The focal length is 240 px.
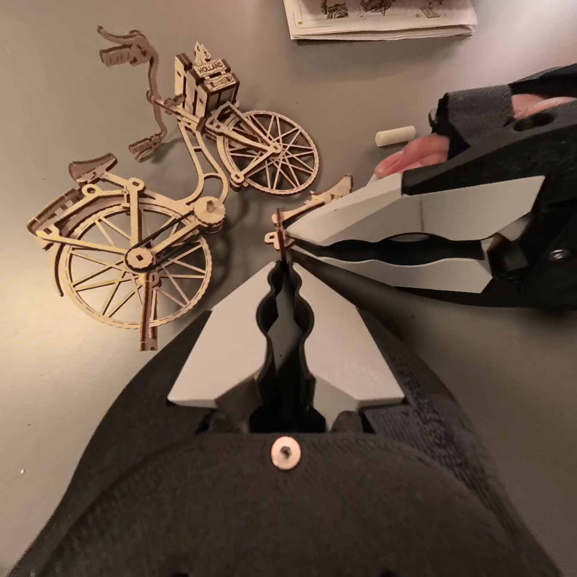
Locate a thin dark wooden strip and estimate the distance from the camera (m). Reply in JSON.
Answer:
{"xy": [282, 249], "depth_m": 0.134}

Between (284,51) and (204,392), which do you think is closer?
(204,392)

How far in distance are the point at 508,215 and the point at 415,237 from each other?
4.0 centimetres

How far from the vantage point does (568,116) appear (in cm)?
6.8

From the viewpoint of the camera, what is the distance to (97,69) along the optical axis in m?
0.194

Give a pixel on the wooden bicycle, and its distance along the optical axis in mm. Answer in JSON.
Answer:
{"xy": [133, 207], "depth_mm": 124}

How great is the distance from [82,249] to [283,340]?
0.365ft

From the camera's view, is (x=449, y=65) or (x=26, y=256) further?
(x=449, y=65)

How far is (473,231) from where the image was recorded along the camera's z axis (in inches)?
3.80

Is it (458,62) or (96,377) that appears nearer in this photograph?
(96,377)

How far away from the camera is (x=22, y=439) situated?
12.7 cm

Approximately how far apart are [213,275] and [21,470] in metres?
0.138

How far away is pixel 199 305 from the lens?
14.9cm

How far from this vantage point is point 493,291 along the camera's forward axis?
0.118 m

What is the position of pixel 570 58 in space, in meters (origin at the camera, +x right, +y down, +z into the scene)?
(0.244, -0.199, 0.209)

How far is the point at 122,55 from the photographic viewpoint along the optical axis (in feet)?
0.380

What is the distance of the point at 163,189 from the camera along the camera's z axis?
16.8 cm

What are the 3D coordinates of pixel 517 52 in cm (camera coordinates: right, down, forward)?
(20.0, -20.5, 21.1)

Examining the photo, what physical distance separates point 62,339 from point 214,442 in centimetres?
14.6
